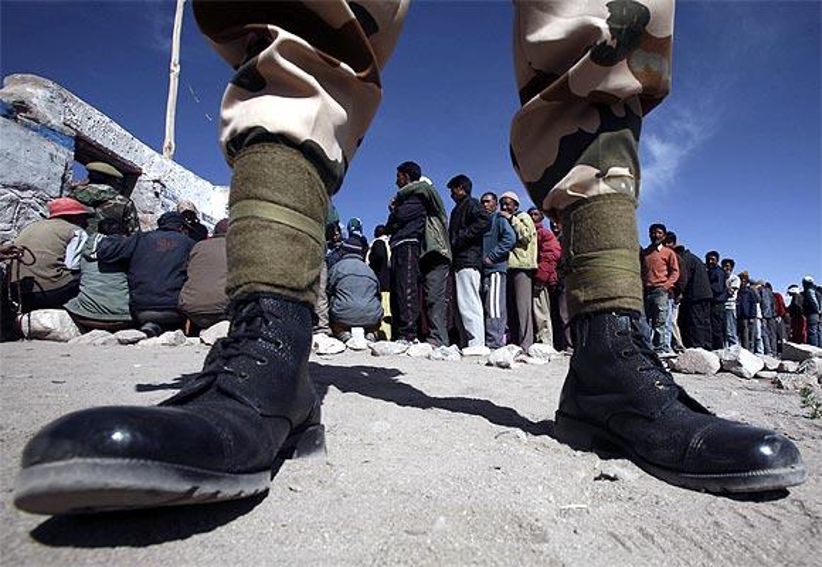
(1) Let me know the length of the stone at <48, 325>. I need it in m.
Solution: It's 0.52 m long.
